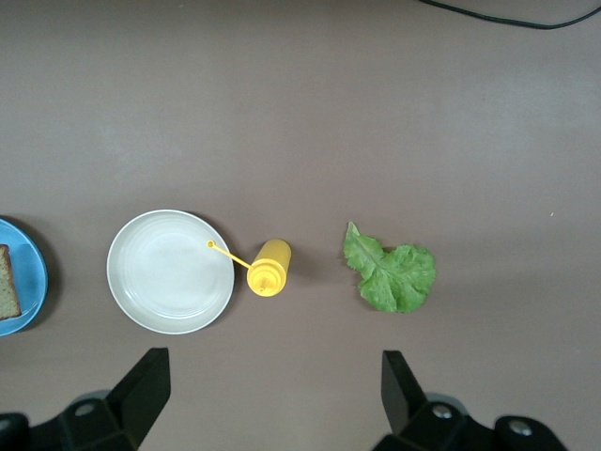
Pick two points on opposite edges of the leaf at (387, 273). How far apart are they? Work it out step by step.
Actual span ≈ 13.9 cm
Opposite edges: (347, 259), (429, 288)
Span in pixels = √((429 − 347)² + (288 − 259)²) = 87 px
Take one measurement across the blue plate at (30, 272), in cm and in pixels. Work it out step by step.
Actual span ≈ 15.1 cm
Opposite edges: (23, 233), (23, 326)
Span in pixels = 326 − 233 = 93 px
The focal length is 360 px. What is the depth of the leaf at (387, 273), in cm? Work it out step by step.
Distance from the camera = focal length × actual span / span in pixels = 360 × 13.9 / 87 = 57.5 cm
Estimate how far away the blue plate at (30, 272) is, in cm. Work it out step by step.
Distance from the camera = focal length × actual span / span in pixels = 360 × 15.1 / 93 = 58.5 cm
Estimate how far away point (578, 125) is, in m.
0.540
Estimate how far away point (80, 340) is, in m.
0.603
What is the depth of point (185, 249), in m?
0.572
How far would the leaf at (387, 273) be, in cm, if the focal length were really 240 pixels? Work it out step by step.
Distance from the camera = focal length × actual span / span in pixels = 240 × 13.9 / 87 = 38.3 cm
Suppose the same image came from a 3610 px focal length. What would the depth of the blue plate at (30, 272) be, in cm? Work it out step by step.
Distance from the camera = focal length × actual span / span in pixels = 3610 × 15.1 / 93 = 586.1 cm
